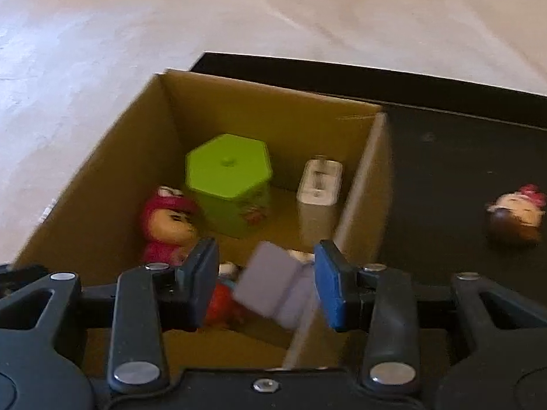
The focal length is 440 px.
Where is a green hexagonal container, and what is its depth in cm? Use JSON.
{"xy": [229, 172], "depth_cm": 24.4}
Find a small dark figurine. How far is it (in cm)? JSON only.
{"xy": [514, 217], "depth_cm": 21.9}
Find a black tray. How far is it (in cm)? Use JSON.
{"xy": [469, 144], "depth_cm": 29.0}
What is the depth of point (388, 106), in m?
0.328
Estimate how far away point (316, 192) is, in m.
0.230
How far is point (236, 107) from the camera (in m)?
0.249
